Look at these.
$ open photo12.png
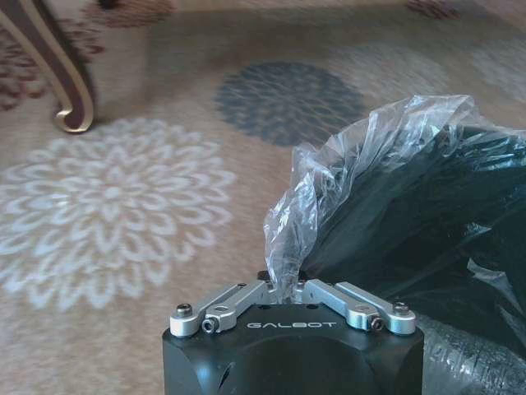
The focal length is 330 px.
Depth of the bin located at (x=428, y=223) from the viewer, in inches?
8.6 inches
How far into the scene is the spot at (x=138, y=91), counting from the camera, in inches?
31.6 inches
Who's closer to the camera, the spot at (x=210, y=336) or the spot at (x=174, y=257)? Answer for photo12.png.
the spot at (x=210, y=336)
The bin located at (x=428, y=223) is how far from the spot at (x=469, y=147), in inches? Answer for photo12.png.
2.1 inches
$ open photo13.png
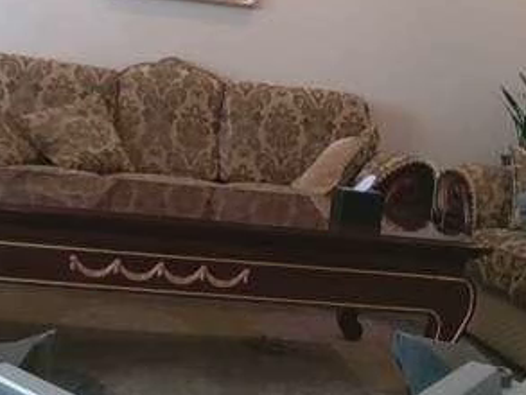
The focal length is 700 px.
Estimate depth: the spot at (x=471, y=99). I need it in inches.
157.4 inches
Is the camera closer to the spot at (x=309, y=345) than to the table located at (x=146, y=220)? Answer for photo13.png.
no
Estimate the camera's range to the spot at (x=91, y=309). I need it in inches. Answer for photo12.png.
18.0 inches
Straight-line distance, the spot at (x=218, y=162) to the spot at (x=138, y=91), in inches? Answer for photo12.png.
13.0 inches
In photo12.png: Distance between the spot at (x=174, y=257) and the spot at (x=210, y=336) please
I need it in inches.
16.2 inches
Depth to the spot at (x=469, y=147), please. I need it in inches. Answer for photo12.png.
7.7 inches
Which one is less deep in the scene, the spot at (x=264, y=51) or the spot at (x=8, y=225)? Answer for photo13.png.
the spot at (x=8, y=225)
